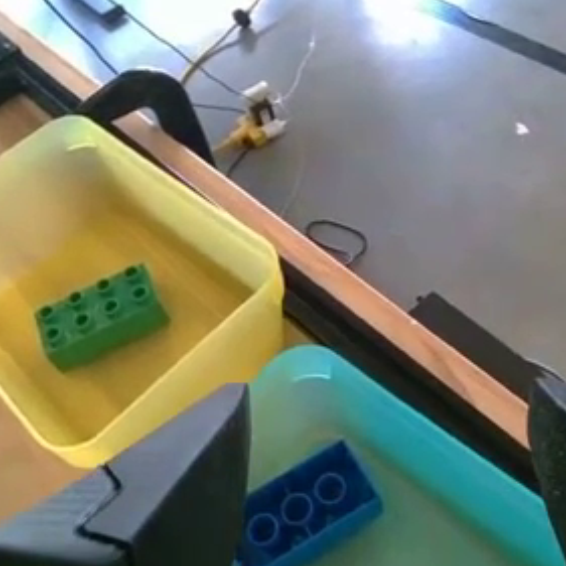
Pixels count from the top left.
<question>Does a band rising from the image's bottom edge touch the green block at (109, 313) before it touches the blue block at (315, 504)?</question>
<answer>no</answer>
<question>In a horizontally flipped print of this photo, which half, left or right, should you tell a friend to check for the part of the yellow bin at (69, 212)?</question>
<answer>right</answer>
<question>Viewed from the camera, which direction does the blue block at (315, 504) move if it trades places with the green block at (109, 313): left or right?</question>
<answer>left</answer>
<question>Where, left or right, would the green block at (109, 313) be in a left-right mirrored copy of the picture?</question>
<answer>right</answer>
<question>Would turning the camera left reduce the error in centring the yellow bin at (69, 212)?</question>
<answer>yes</answer>
